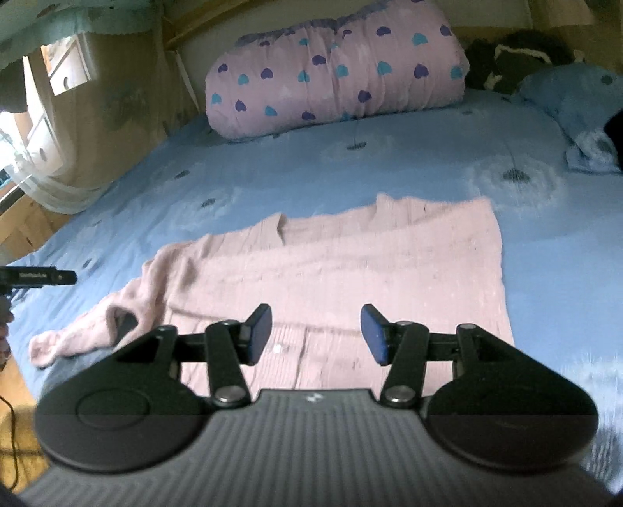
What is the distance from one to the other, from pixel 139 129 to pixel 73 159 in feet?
1.420

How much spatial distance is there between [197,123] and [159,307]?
4.752 feet

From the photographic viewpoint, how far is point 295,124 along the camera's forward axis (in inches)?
34.71

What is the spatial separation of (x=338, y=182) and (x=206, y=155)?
70.7cm

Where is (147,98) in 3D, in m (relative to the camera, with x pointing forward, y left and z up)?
(1.202, 0.885, 0.748)

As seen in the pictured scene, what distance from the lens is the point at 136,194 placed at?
0.891 m

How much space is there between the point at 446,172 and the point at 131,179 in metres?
1.190

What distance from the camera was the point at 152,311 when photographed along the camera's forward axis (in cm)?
31.9

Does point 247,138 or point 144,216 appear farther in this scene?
point 247,138

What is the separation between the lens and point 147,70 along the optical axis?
1151 millimetres

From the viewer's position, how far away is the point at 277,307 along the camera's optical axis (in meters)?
0.288

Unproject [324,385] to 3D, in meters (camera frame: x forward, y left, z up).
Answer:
(0.206, -0.006, -0.113)

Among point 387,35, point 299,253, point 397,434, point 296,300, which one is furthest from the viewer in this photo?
point 387,35

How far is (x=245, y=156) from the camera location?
830 millimetres

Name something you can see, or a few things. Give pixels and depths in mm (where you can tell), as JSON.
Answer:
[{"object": "blue bed sheet", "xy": [194, 195], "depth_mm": 677}, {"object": "pale pink knitted sweater", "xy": [350, 257], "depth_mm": 324}, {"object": "blue pillow", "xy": [576, 113]}]

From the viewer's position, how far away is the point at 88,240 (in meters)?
0.699

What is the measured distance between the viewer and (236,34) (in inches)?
47.32

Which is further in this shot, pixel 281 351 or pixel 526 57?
pixel 526 57
